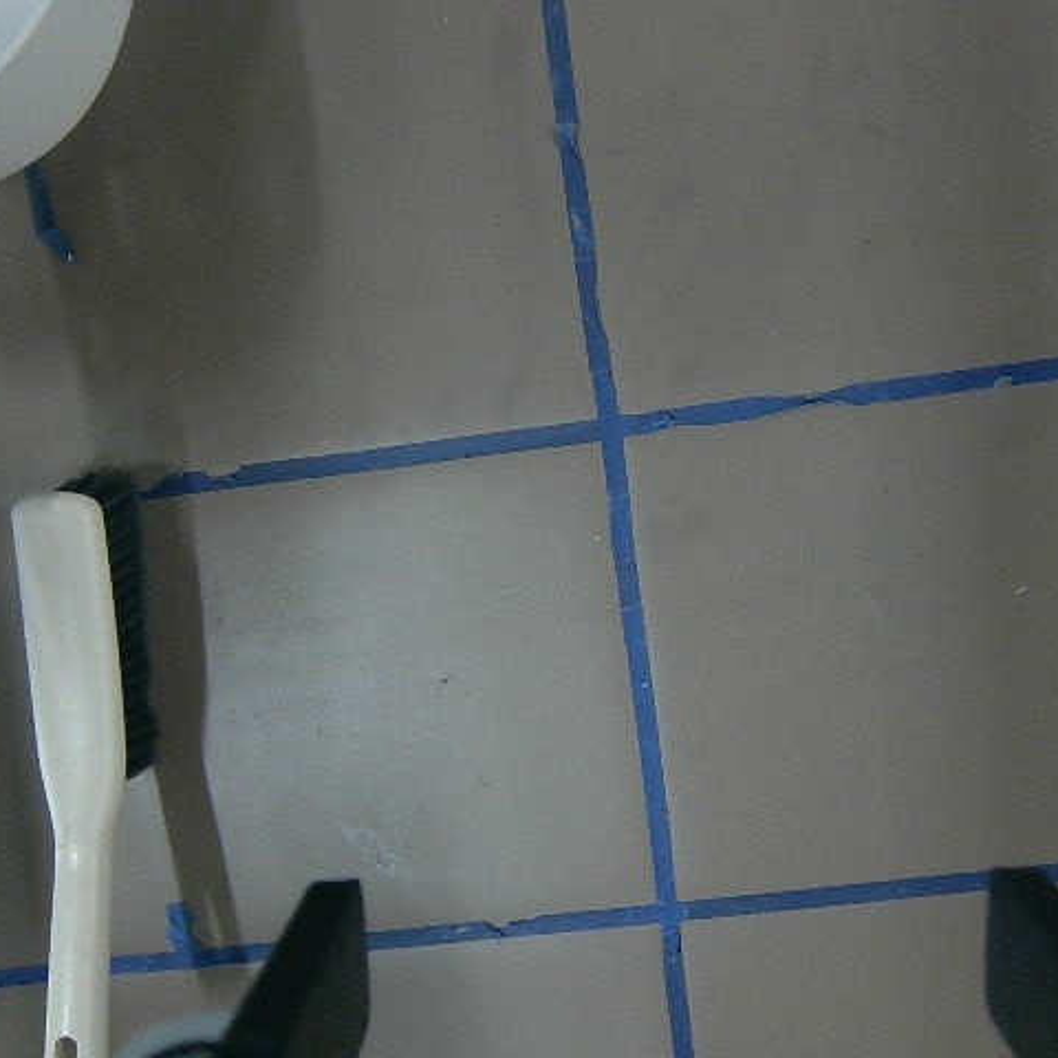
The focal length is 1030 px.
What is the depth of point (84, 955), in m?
0.440
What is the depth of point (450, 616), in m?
0.485
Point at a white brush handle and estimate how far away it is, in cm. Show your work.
Pixel: (62, 549)
Edges: (41, 777), (123, 773)
Size in pixels = sqrt((123 - 41)^2 + (777 - 773)^2) = 82 px
True size ≈ 3.6 cm
Depth = focal length * true size / size in pixels = 1030 * 3.6 / 82 = 45.2 cm
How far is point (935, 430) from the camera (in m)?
0.462
